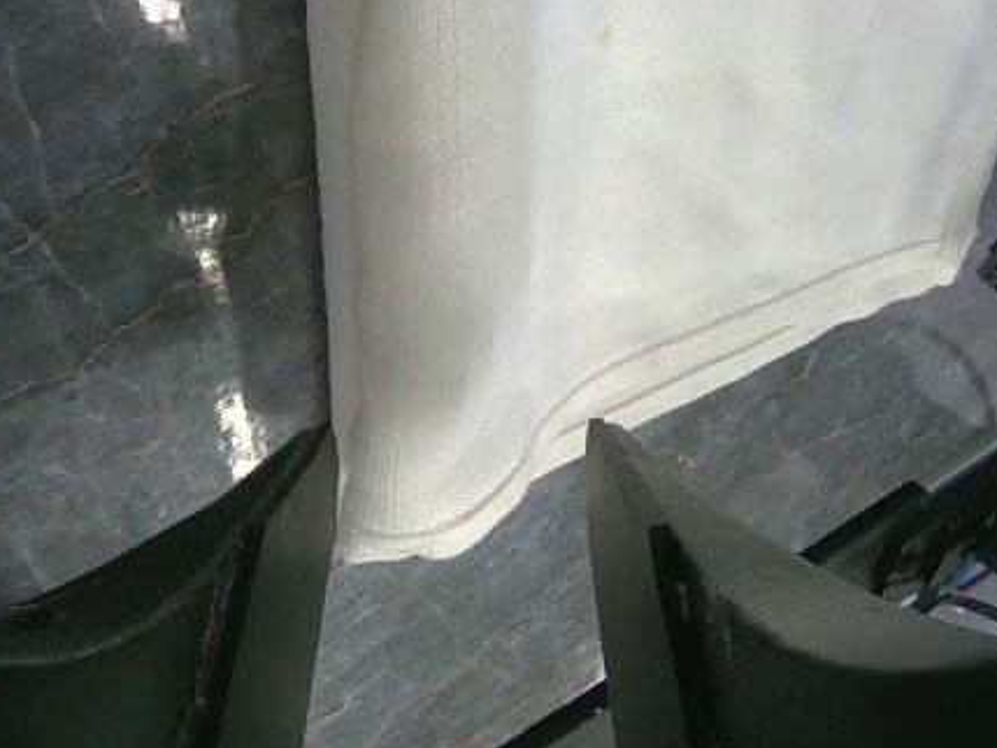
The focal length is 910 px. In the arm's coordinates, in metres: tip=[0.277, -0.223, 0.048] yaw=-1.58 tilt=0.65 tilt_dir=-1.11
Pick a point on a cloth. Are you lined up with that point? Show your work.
Cloth: at (675, 40)
Where the gripper would land if it went straight down: (398, 382)
Offset right in the picture ~ 0.078 m
Offset up in the picture ~ 0.043 m
Picture right, in the arm's axes = (cos(yaw), sin(yaw)) = (cos(-1.58), sin(-1.58)) = (-0.009, -1.000)
Picture up, in the arm's axes = (-sin(yaw), cos(yaw)) = (1.000, -0.009)
Move = offset right * picture right + offset up * picture up = 0.078 * (-0.009, -1.000) + 0.043 * (1.000, -0.009) = (0.042, -0.078) m
New position = tip + move = (0.277, -0.223) + (0.042, -0.078) = (0.319, -0.301) m
Length of the move = sqrt(0.042**2 + (-0.078)**2) = 0.089 m
Lined up (within 0.02 m)? 0.089 >= 0.02, so no
